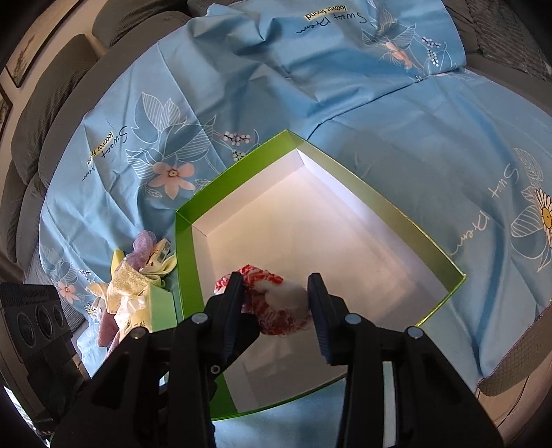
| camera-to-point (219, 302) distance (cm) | 9.0 |
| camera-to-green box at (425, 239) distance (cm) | 11.6 |
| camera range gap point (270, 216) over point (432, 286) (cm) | 14.5 |
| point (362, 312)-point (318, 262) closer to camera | point (362, 312) |
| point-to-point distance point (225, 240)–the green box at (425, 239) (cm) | 26.2 |
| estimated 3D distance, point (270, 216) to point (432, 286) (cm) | 21.8 |
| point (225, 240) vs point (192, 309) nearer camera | point (192, 309) |
